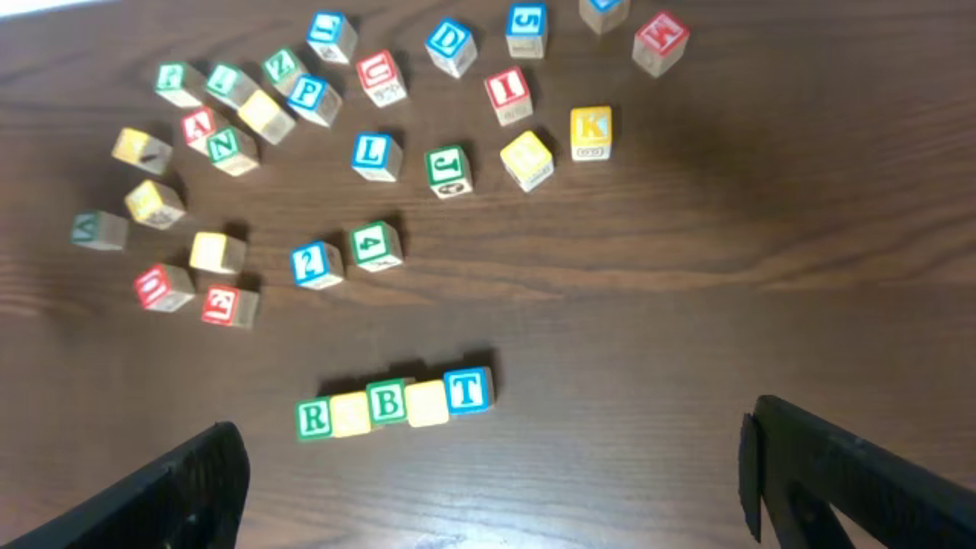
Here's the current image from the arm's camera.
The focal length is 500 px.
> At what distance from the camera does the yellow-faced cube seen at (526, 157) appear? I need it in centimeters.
38.1 centimeters.
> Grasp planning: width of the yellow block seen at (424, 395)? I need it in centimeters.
3.1 centimeters.
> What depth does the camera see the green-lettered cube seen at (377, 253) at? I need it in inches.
15.4 inches.
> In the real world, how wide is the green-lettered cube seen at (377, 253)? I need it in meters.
0.037 meters.
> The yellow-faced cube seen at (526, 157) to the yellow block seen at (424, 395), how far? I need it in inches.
7.7 inches.
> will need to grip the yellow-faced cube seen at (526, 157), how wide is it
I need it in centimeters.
3.4 centimeters.
